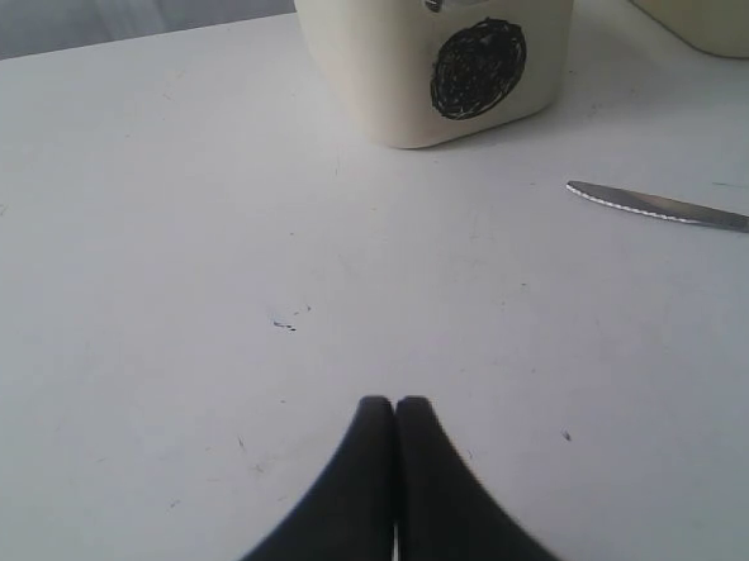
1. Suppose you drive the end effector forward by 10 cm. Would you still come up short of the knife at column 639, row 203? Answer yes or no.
yes
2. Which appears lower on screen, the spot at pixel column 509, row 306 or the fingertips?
The fingertips are lower in the shot.
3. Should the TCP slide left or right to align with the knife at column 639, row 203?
I'm going with right.
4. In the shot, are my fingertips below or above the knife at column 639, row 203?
In the shot, the fingertips are below the knife at column 639, row 203.
